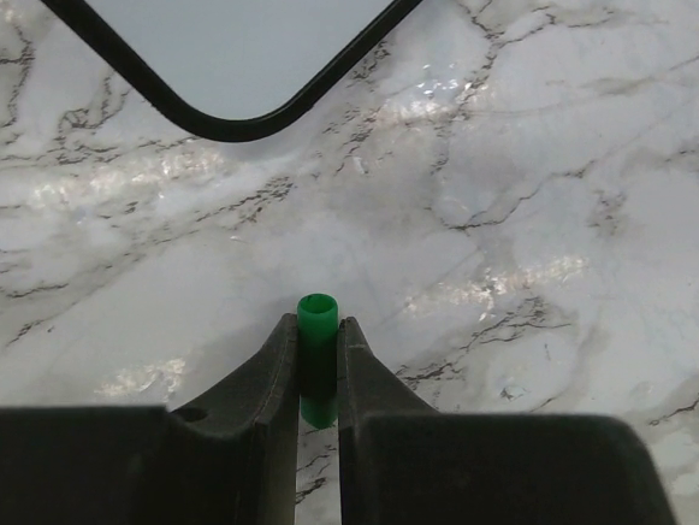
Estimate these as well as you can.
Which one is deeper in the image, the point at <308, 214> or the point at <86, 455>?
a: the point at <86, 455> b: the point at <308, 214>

b: the point at <308, 214>

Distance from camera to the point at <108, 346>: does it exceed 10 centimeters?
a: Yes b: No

a: Yes

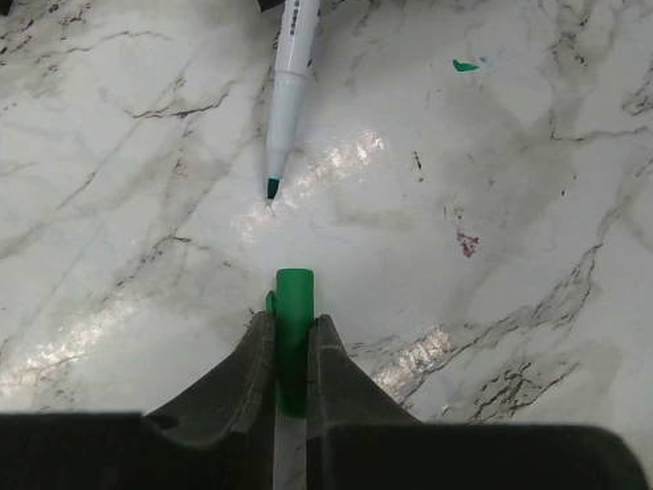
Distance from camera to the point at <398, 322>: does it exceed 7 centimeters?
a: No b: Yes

b: Yes

